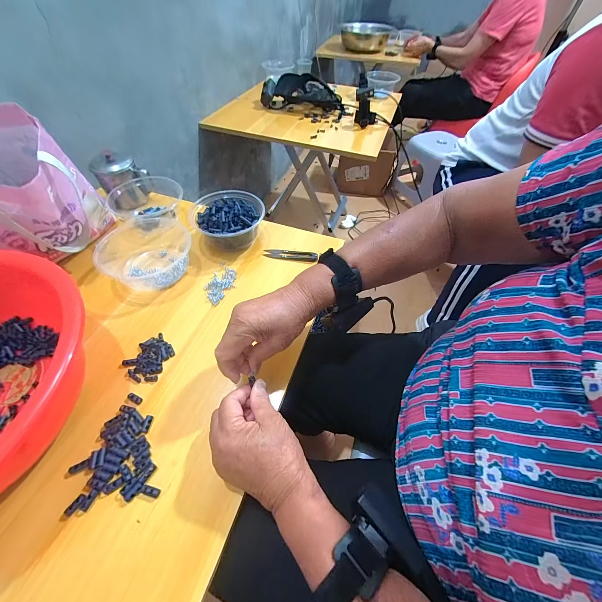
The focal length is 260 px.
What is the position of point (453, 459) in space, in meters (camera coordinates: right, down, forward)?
(0.125, 0.130, 0.215)

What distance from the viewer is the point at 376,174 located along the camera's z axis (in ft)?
4.328

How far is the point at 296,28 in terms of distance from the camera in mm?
1036

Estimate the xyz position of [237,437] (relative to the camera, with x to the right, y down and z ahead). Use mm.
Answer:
(-61, 130, 251)

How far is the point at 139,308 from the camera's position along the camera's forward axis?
1.365ft

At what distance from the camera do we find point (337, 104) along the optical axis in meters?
0.848

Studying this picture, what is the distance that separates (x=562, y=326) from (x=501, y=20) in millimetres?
1369

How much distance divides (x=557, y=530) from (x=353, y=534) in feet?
0.465

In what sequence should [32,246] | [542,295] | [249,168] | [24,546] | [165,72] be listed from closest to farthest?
1. [542,295]
2. [24,546]
3. [32,246]
4. [165,72]
5. [249,168]

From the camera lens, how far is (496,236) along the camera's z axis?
0.266m

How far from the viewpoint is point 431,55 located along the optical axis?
49.84 inches

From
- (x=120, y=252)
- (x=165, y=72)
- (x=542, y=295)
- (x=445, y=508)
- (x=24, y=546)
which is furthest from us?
(x=165, y=72)

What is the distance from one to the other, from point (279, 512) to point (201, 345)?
0.757 ft

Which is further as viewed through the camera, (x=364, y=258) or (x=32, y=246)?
(x=32, y=246)

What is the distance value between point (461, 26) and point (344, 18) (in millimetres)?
692

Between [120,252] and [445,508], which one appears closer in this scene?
[445,508]

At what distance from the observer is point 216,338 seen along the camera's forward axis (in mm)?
388

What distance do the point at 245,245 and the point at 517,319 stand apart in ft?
1.377

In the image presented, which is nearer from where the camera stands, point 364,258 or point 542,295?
point 542,295

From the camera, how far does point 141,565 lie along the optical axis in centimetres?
24.7

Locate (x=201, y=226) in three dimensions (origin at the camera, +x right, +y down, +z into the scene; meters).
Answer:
(-0.180, -0.135, 0.471)

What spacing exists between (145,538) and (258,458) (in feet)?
0.469

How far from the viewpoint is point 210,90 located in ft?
2.655
